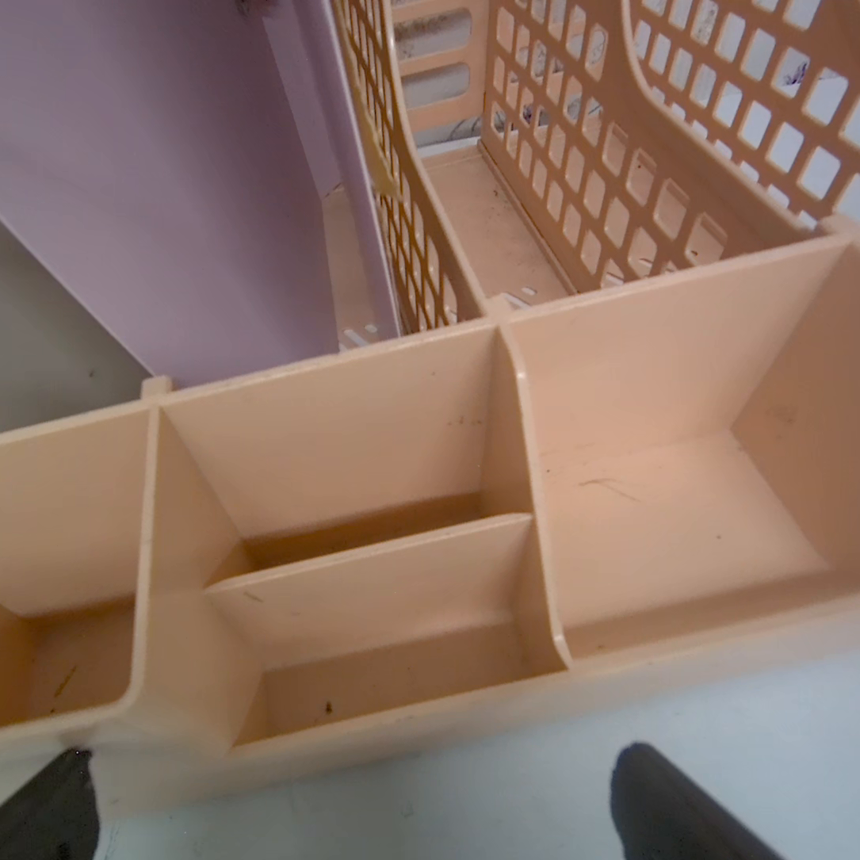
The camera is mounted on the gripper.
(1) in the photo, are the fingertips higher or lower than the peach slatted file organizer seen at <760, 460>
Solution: Lower.
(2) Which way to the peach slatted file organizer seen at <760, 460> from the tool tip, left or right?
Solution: Right.
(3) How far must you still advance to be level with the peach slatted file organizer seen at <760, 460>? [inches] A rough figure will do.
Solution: Roughly 3 inches.
